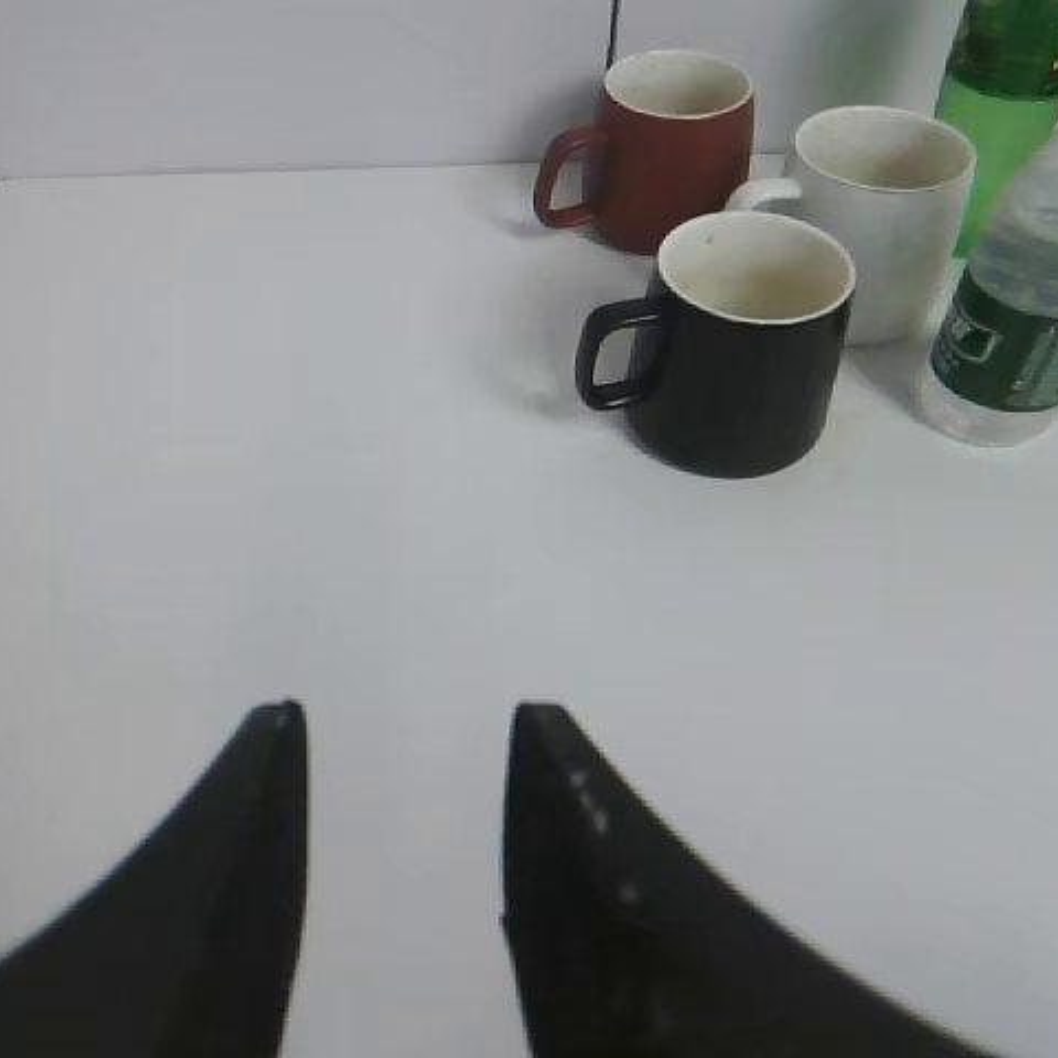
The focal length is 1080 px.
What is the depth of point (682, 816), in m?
0.369
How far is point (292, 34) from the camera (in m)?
0.639
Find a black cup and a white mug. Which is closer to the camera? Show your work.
Black cup: at (743, 344), depth ≈ 43.7 cm
White mug: at (876, 190), depth ≈ 49.7 cm
Compare the depths: 43.7 < 49.7
Answer: black cup
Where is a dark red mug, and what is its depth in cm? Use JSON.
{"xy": [655, 142], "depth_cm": 56.4}
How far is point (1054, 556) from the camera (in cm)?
44.0
